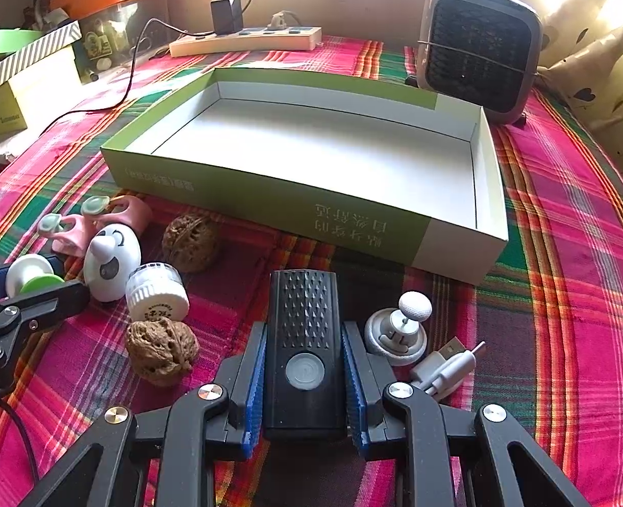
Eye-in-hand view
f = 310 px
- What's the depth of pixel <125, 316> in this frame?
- roughly 13 cm
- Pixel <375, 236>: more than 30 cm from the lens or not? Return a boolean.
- false
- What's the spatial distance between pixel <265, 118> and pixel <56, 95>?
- roughly 44 cm
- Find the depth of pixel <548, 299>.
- roughly 14 cm
